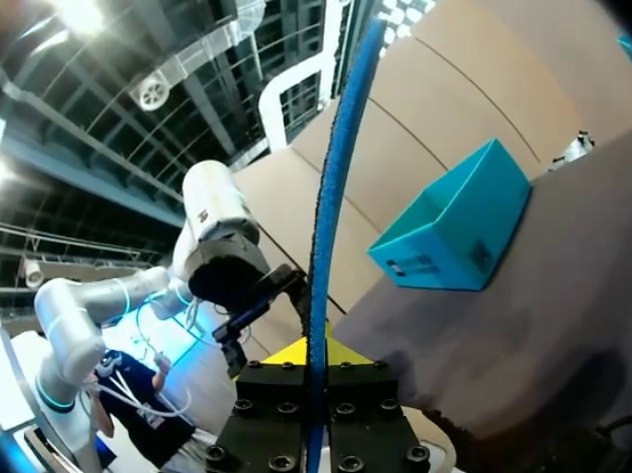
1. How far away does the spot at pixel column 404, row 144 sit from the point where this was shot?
Its depth is about 1.79 m.
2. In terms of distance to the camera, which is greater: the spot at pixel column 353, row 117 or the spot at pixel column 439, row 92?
The spot at pixel column 439, row 92 is further away.
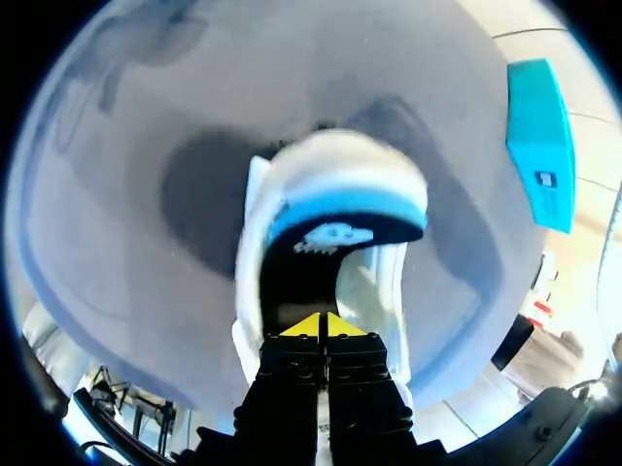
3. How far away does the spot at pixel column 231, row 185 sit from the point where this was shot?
Its depth is about 0.15 m.
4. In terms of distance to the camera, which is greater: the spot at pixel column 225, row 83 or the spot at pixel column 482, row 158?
The spot at pixel column 482, row 158 is further away.
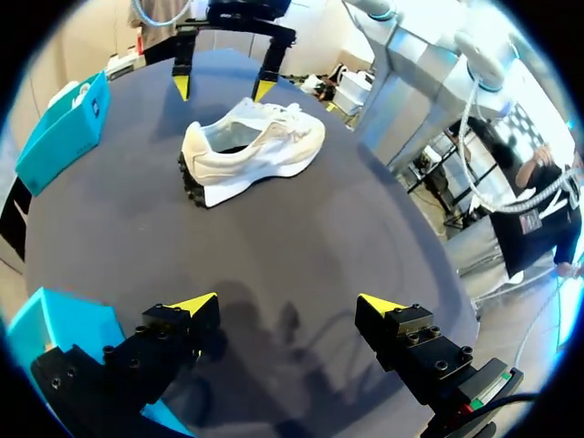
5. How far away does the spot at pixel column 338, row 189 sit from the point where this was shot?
Its depth is about 0.36 m.
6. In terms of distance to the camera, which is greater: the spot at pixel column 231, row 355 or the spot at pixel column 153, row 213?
The spot at pixel column 153, row 213 is further away.
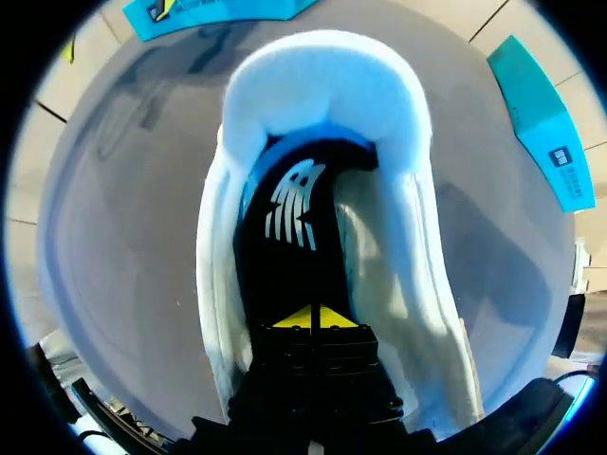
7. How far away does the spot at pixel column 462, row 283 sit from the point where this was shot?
Its depth is about 0.15 m.
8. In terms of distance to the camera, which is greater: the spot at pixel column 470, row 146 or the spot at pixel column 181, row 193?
The spot at pixel column 470, row 146 is further away.
